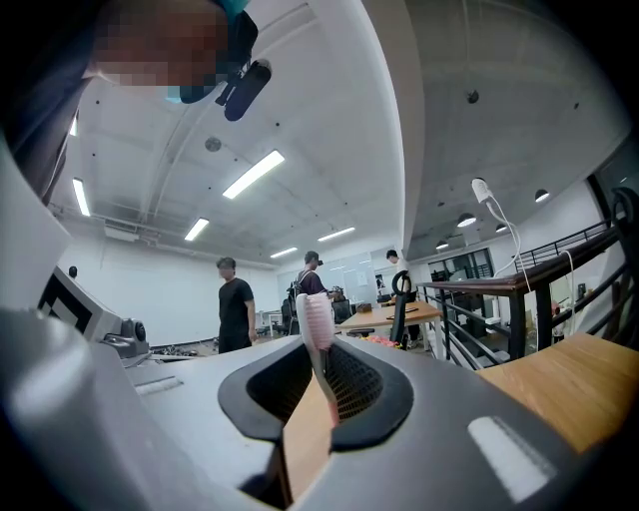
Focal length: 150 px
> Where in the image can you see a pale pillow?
The camera can't see the pale pillow from here.
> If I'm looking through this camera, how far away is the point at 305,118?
1.77 metres
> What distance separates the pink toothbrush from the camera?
0.09 metres
